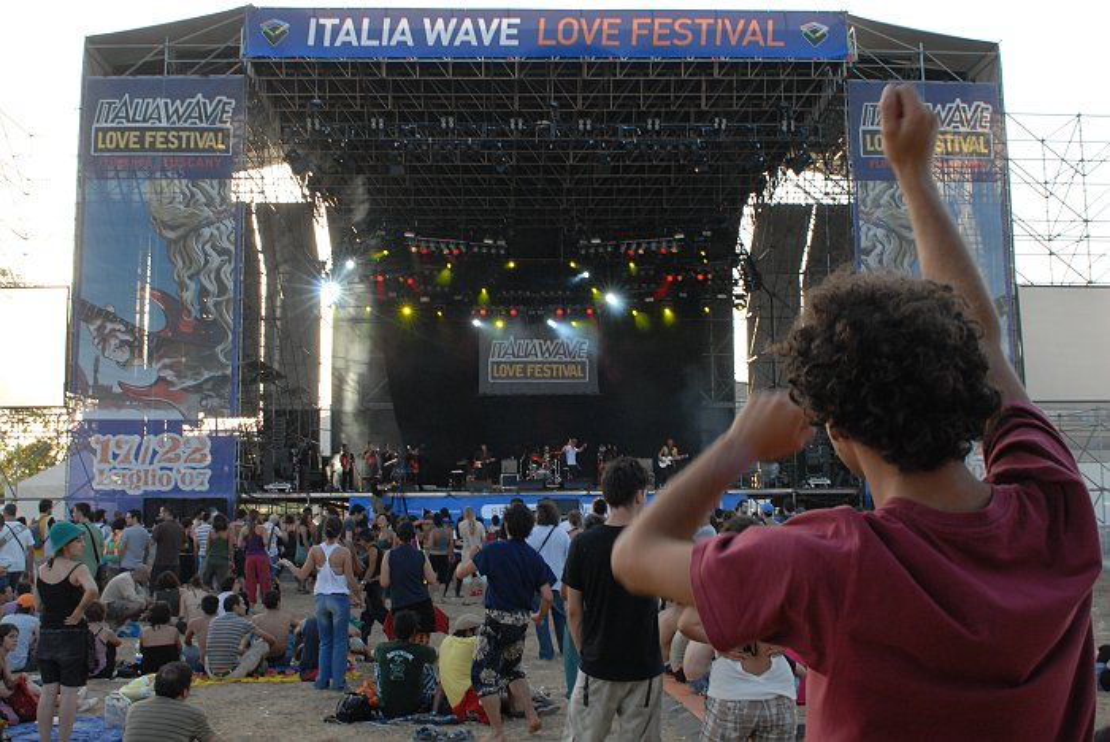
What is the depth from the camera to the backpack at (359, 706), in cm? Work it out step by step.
Opposite edges: (332, 716), (379, 716)
Actual span across the line of sight ≈ 33.7 cm
Span in the image = 379 − 332 = 47 px
Focal length ≈ 1010 px
Depth = focal length × actual span ÷ span in the image = 1010 × 33.7 ÷ 47 = 724.2 cm
